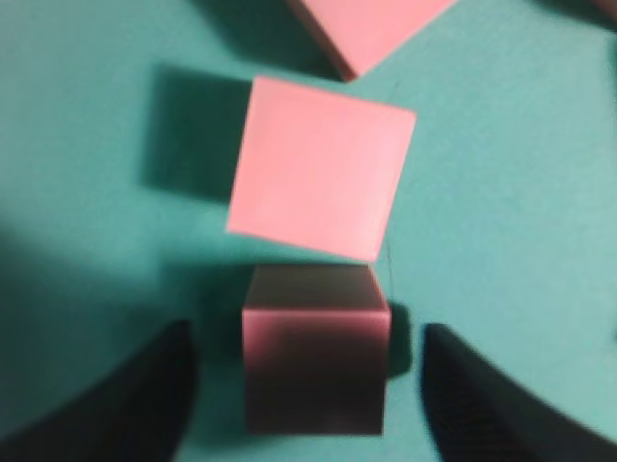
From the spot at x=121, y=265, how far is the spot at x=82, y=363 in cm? 3 cm.
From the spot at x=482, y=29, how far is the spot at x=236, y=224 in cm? 8 cm.
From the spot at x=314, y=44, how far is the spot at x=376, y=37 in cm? 3 cm.
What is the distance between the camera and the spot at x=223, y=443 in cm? 14 cm.
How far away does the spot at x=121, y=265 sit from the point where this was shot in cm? 12 cm.
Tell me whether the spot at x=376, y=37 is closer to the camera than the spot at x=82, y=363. Yes.
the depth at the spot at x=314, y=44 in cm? 11 cm.
